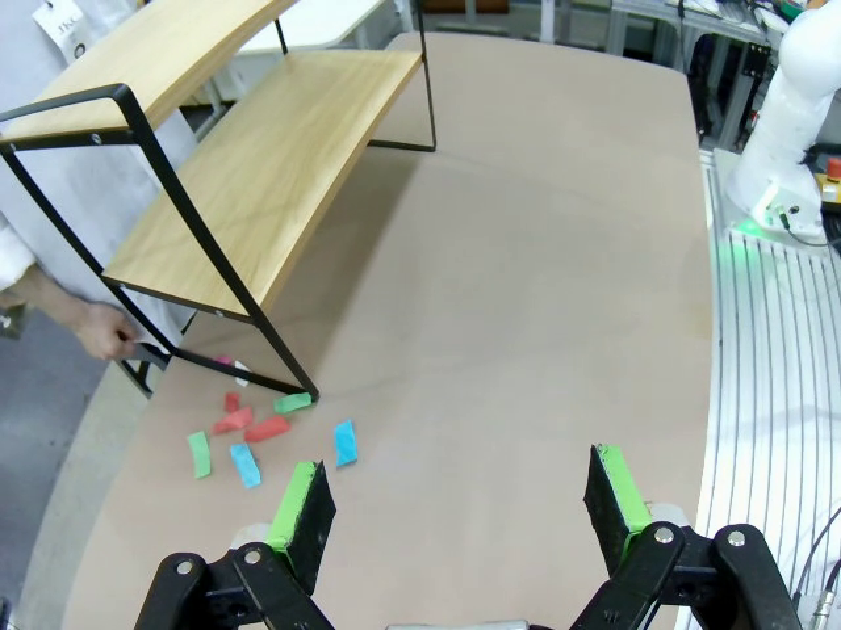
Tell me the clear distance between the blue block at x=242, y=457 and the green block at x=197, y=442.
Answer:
1 inch
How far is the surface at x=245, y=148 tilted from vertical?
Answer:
90 degrees
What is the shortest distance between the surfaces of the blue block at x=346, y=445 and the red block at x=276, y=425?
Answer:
2 inches
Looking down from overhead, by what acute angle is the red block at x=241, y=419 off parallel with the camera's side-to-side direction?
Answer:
25 degrees
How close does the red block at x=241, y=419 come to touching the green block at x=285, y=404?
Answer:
1 inch
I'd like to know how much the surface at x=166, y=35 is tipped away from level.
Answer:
0 degrees
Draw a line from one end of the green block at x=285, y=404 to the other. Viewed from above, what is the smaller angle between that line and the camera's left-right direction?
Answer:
13 degrees
